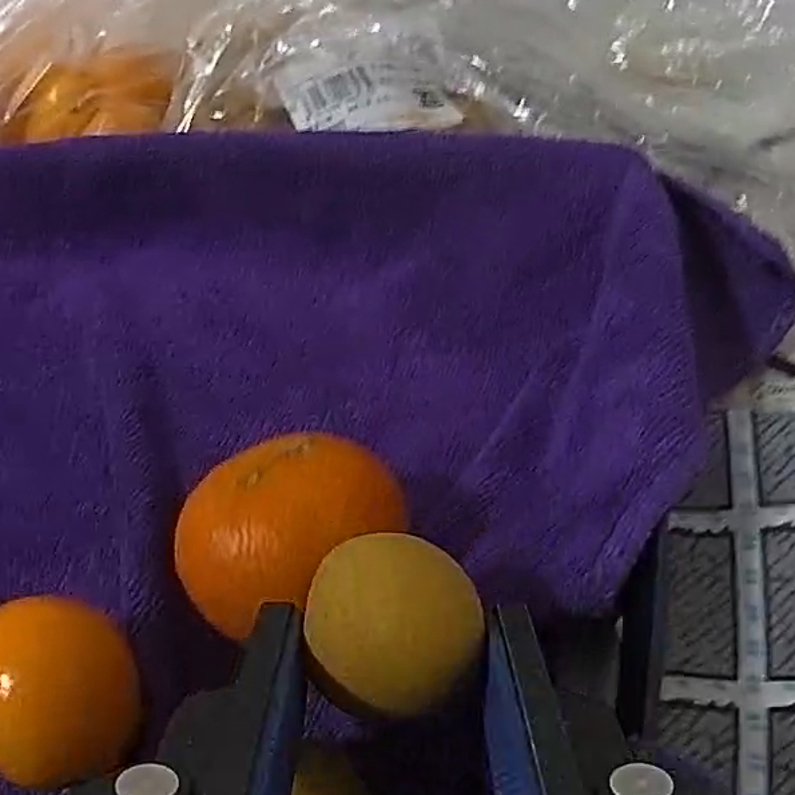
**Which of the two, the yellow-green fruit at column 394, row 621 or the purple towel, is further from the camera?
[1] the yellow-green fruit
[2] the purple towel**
[2] the purple towel

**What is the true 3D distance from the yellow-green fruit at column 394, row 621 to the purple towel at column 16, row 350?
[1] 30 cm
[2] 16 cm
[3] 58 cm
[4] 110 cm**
[2] 16 cm

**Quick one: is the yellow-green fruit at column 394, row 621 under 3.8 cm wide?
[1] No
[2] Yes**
[2] Yes

